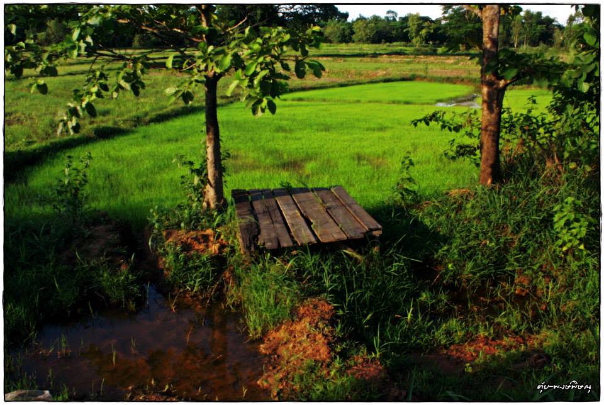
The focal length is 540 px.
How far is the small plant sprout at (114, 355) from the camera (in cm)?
355.6
